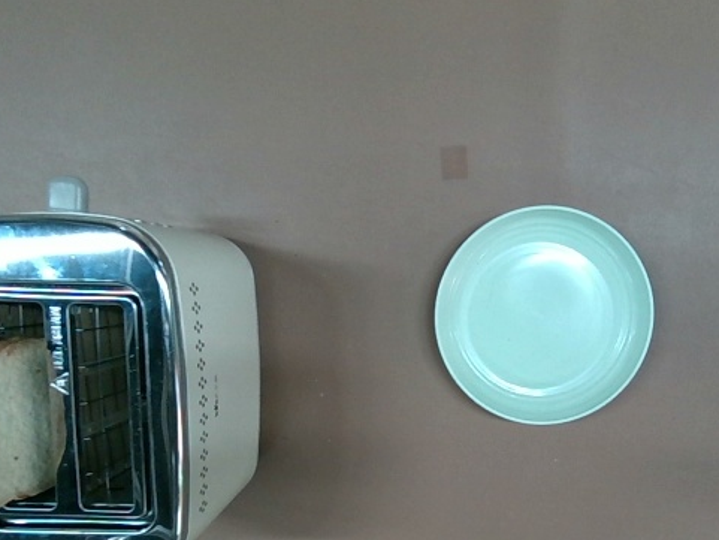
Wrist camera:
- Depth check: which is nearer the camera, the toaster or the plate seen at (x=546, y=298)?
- Looks like the toaster.
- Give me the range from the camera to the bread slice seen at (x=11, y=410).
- 0.363 m.
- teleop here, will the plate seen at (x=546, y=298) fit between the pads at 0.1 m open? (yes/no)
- no
